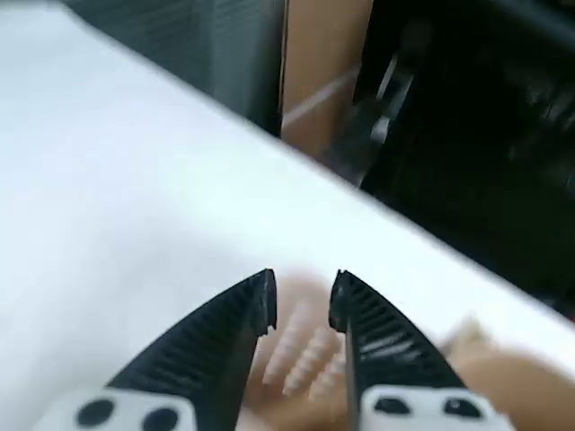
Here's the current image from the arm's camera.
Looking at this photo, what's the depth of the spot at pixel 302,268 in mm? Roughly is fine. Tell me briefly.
Roughly 375 mm from the viewpoint.

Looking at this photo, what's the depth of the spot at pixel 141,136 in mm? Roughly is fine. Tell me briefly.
441 mm, roughly.

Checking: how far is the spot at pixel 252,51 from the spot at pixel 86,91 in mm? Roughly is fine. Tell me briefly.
I get 723 mm.

